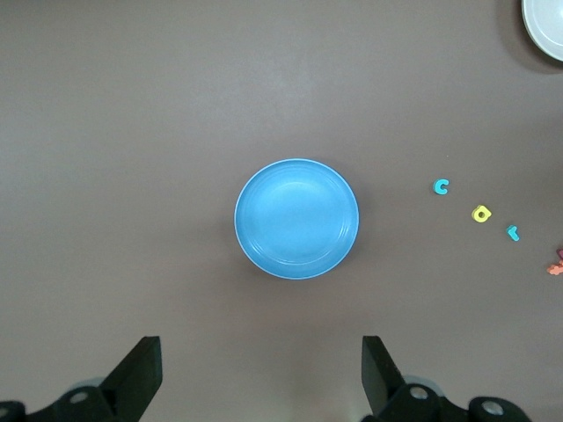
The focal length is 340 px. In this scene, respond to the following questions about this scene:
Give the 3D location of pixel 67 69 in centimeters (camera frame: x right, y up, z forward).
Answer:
(-33.2, 22.2, 51.7)

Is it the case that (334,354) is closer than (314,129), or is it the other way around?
(314,129)

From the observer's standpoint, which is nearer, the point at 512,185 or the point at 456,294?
the point at 512,185

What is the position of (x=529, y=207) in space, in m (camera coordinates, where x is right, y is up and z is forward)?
(0.405, 0.013, 0.559)

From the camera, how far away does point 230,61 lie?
514 millimetres

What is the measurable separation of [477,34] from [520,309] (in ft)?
1.522

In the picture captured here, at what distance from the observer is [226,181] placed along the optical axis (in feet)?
1.811

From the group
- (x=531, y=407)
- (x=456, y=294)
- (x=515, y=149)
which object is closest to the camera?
(x=515, y=149)

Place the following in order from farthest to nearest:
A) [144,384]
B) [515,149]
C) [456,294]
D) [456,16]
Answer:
[456,294] → [515,149] → [456,16] → [144,384]

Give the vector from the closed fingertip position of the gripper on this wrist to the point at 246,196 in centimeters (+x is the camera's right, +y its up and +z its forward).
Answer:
(-4.9, 9.1, 37.6)

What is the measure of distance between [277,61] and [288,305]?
40.0 centimetres

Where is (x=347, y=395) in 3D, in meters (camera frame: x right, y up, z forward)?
(0.119, -0.338, 0.633)

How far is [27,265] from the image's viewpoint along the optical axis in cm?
58.3

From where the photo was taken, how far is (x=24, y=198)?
1.832 ft

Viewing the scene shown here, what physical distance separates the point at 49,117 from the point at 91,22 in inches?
6.27

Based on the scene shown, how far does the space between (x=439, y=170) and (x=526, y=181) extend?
0.146m

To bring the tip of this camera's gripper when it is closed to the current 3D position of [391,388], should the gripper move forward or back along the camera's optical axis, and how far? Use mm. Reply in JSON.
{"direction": "back", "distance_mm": 51}

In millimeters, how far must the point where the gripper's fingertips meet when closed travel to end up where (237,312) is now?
455

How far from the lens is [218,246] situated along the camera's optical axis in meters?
0.575

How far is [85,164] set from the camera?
0.547 meters

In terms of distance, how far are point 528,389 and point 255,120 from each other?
69.3 centimetres

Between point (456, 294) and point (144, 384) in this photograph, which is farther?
point (456, 294)

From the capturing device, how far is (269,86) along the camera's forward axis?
0.521 metres

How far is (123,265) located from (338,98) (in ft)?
1.476

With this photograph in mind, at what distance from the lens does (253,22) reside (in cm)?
50.3

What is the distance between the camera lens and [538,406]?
0.637 metres

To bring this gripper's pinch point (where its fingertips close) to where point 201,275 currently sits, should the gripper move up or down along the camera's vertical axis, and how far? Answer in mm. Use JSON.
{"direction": "down", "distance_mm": 42}
